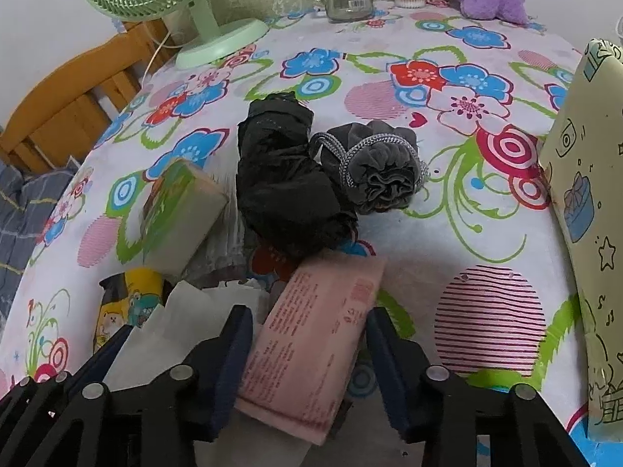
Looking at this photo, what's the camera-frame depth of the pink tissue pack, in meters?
That's 0.107m.
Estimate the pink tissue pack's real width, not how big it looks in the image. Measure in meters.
I'd estimate 0.037m.
